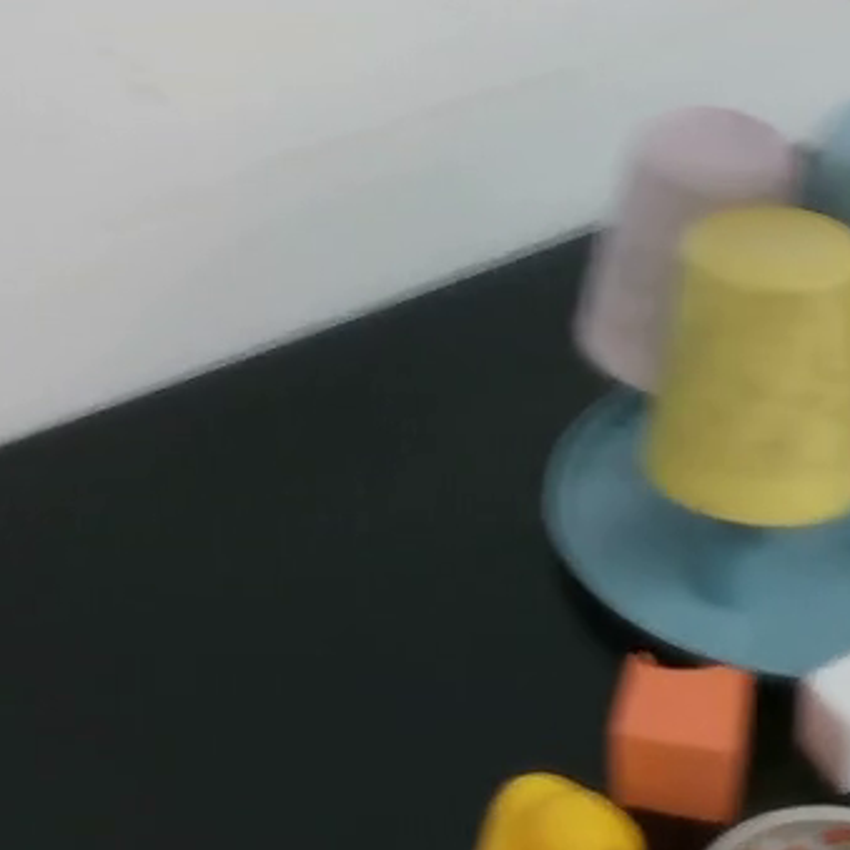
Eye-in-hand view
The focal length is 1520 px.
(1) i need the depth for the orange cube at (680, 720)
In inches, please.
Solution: 18.3 in
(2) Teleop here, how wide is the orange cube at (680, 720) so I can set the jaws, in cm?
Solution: 4.2 cm
